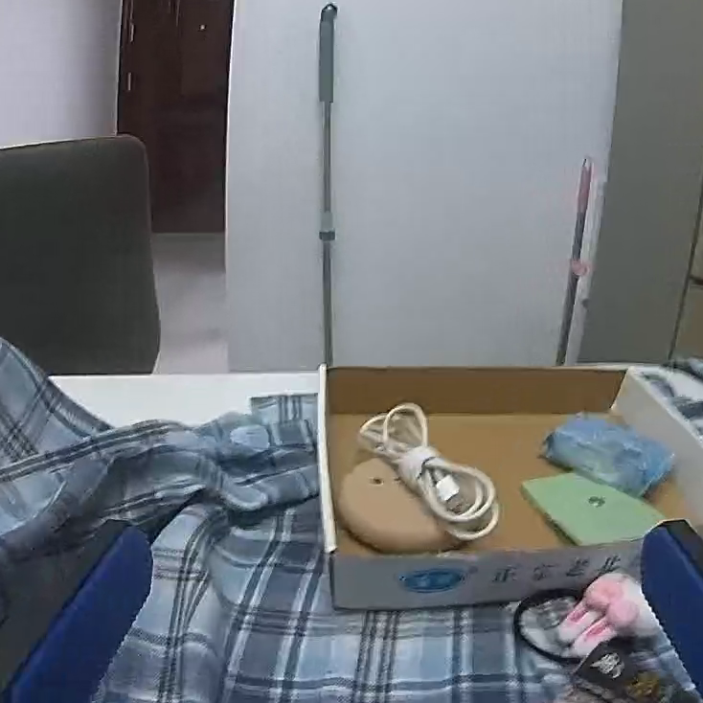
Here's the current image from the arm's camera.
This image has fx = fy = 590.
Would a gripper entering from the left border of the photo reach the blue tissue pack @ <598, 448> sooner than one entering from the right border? no
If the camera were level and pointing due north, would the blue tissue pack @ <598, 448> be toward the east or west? east
